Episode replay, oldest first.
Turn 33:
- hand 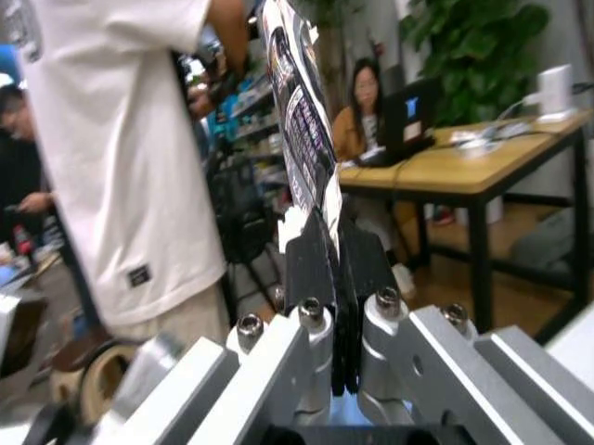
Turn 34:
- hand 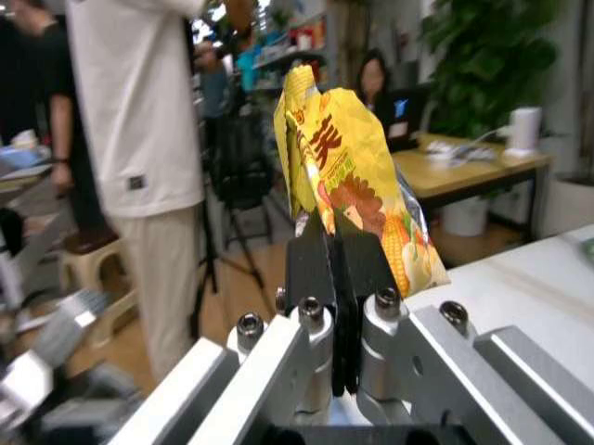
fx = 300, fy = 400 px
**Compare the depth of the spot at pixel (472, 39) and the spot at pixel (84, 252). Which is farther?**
the spot at pixel (472, 39)

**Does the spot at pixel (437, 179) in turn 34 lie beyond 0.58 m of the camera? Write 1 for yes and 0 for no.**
1

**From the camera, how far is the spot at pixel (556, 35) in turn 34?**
It's roughly 2.18 m from the lens.

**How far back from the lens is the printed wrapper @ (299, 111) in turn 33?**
Maybe 0.14 m.

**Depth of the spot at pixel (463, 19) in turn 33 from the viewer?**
Somewhere near 2.13 m.

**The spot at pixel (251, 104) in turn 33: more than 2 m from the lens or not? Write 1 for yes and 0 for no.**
1

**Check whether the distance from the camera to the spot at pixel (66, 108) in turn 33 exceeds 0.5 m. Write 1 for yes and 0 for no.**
1

